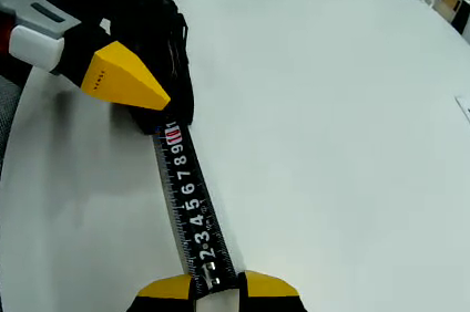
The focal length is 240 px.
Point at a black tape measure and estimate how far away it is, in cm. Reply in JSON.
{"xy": [201, 241], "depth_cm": 11.5}
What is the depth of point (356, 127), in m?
0.177
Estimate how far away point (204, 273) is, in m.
0.107
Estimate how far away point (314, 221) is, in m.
0.142
